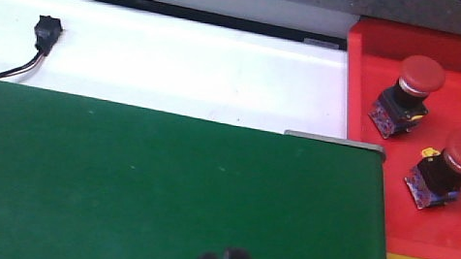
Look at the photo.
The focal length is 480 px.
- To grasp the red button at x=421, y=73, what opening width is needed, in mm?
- 35 millimeters.
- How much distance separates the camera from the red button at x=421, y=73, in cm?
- 39.4 centimeters.
